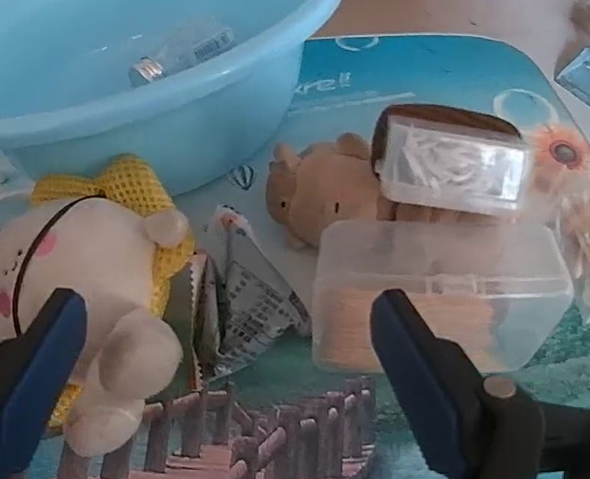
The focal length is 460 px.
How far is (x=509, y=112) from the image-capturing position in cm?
27.3

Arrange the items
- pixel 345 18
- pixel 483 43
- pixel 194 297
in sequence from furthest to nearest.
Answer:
1. pixel 345 18
2. pixel 483 43
3. pixel 194 297

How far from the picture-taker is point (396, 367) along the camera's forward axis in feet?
0.331

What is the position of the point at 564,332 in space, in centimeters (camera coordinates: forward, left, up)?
(18.2, -12.5, -4.7)

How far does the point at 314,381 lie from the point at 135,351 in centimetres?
8.8

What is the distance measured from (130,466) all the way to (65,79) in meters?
0.270

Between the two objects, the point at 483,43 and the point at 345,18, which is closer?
the point at 483,43

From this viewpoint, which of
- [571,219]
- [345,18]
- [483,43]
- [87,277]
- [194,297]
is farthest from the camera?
[345,18]

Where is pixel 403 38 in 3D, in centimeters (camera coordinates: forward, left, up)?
(32.9, -9.0, 15.5)

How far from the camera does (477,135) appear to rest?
14.2 centimetres

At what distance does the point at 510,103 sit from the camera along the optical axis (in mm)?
278

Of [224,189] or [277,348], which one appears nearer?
[277,348]

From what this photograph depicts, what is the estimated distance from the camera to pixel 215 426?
0.560 feet

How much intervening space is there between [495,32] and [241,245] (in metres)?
1.457

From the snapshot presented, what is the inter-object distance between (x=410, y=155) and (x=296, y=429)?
11.0 centimetres

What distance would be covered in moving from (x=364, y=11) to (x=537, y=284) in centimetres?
147.7

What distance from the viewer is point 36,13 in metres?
0.271

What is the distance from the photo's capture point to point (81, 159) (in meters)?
0.179

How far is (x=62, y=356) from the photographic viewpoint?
0.093 metres

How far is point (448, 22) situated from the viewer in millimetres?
1324

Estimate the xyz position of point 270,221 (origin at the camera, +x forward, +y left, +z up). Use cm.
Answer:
(23.1, 1.2, 0.9)

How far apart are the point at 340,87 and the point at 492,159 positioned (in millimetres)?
177

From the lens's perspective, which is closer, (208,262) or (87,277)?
(87,277)
